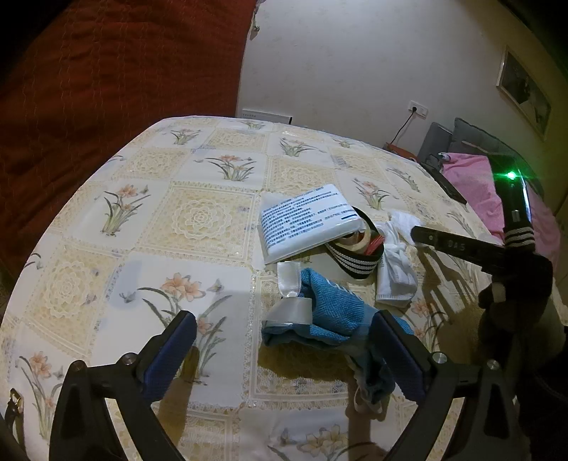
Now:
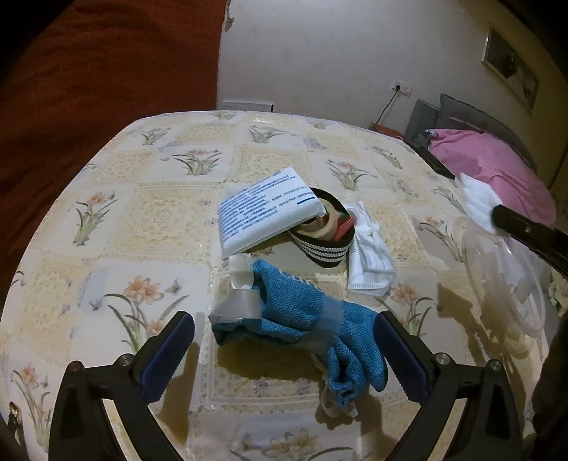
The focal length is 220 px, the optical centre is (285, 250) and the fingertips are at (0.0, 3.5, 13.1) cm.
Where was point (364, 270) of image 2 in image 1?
[392, 283]
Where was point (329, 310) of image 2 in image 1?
[368, 317]
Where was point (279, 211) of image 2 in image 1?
[325, 224]
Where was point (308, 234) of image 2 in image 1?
[346, 248]
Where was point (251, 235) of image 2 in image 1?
[296, 244]
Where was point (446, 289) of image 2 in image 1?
[457, 306]
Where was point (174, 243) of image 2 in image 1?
[214, 244]
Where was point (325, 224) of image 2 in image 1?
[361, 239]
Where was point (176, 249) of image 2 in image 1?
[217, 251]
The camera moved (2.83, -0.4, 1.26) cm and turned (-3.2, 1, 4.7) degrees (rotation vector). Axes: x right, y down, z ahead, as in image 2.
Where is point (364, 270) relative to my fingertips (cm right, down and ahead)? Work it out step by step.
In image 1: (392, 283)
Lens distortion: too large to triangulate
Estimated depth ≈ 15.6 cm
Right of the camera ≈ 5.9 cm
Down from the camera ≈ 1.5 cm
Offset = (right, down, depth) - fingertips = (5.9, 1.5, 15.6) - (0.0, 3.5, 13.1) = (5.9, -2.0, 2.5) cm
Would closing now pinch that exact spot? no
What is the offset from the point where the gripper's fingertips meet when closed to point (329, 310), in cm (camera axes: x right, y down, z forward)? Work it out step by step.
In image 1: (368, 317)
Lens distortion: too large to triangulate
Estimated depth ≈ 11.1 cm
Right of the camera ≈ 2.3 cm
Down from the camera ≈ 3.2 cm
Offset = (right, down, depth) - fingertips = (2.3, 3.2, 11.1) - (0.0, 3.5, 13.1) = (2.3, -0.3, -2.0) cm
Would closing now pinch that exact spot? maybe
